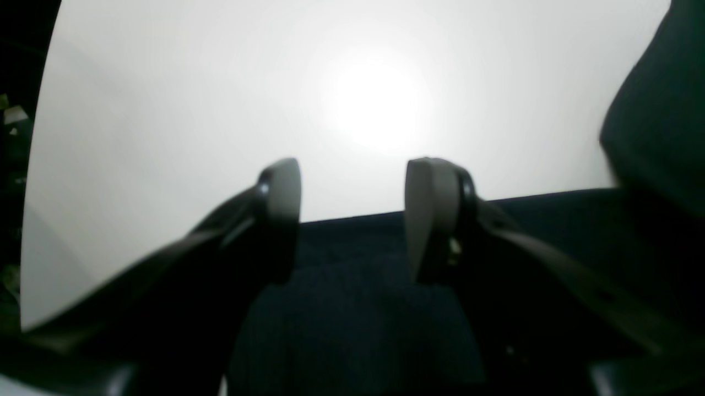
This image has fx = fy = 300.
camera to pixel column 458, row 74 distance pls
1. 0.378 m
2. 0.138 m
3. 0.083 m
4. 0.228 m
4.
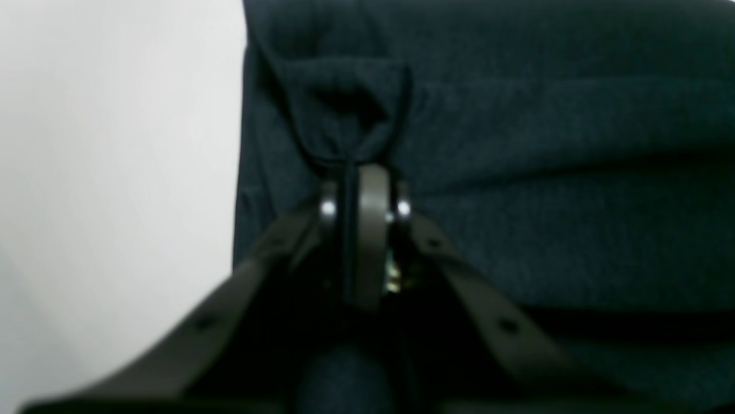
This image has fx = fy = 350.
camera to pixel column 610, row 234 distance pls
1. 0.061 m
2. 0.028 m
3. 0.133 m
3.
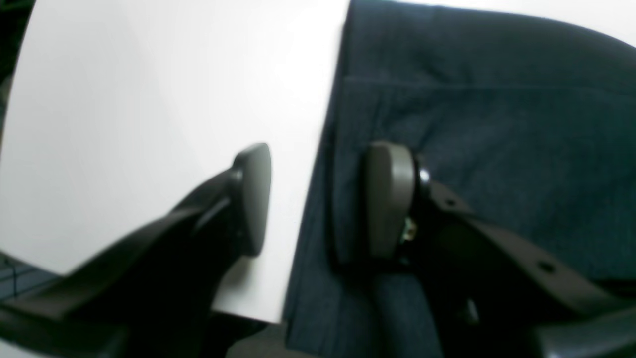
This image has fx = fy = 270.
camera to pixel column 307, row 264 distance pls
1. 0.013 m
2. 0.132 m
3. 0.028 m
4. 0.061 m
2.
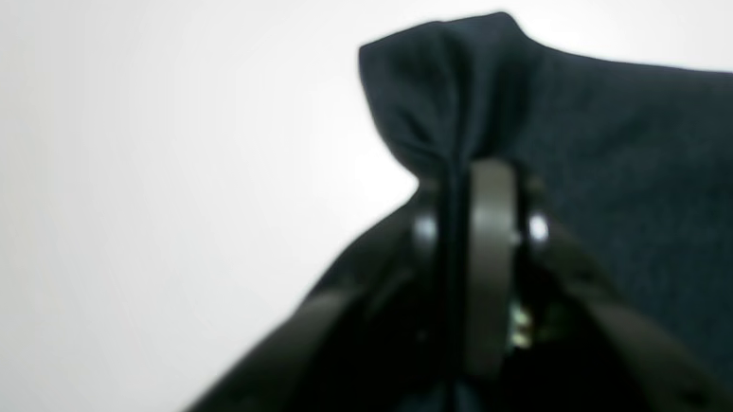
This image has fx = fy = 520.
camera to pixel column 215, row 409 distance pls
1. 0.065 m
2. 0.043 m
1.
